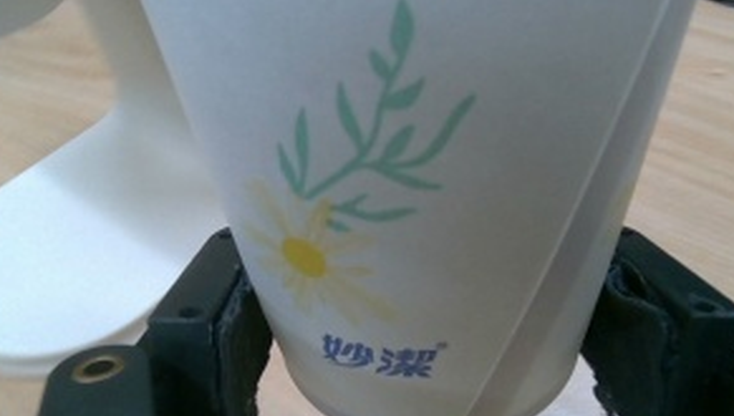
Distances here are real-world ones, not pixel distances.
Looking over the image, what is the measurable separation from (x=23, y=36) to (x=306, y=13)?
35.8 centimetres

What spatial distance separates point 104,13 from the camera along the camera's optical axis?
202 millimetres

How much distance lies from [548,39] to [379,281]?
31 mm

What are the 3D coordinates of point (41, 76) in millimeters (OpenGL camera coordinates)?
(-176, 71, -299)

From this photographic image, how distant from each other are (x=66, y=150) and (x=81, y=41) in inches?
4.58

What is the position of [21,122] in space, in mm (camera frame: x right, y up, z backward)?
(-170, 42, -272)

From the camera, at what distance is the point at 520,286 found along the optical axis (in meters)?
0.062

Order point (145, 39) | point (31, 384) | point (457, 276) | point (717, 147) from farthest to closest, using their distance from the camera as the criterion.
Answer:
1. point (717, 147)
2. point (145, 39)
3. point (31, 384)
4. point (457, 276)

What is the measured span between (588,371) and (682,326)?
0.362 feet

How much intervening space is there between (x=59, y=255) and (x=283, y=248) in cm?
17.1

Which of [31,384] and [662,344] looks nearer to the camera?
[662,344]

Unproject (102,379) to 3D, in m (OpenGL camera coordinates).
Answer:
(-0.030, -0.020, -0.063)

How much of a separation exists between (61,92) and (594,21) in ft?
1.003

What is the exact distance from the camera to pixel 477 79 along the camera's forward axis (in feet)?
0.150

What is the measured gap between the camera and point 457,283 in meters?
0.061

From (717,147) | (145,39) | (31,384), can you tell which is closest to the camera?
(31,384)

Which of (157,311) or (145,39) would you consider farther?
(145,39)

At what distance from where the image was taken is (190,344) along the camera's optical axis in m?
0.069

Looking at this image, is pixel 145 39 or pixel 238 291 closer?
pixel 238 291

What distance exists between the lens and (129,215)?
0.210m

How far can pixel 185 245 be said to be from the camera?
197 millimetres

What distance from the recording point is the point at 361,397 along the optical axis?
0.249 feet

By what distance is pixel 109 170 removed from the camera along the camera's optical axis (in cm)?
22.8
